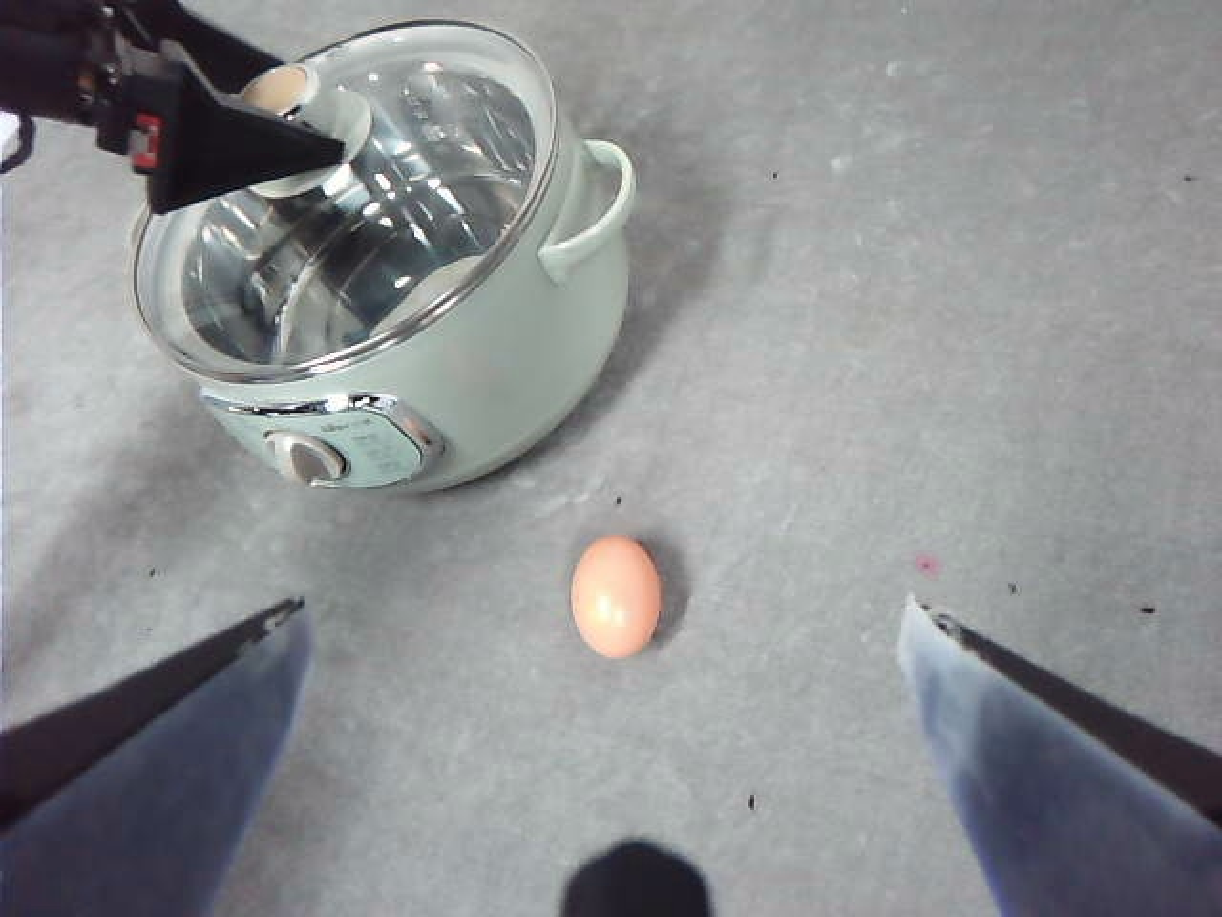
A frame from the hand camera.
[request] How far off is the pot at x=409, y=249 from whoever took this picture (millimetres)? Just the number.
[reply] 530
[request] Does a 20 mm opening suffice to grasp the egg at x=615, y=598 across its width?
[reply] No.
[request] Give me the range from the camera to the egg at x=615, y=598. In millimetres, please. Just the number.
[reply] 394
